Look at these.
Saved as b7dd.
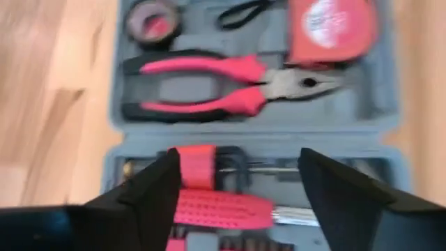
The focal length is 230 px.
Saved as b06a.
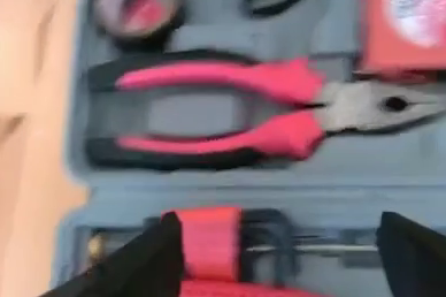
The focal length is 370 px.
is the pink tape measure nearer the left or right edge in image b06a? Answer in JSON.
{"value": "right"}
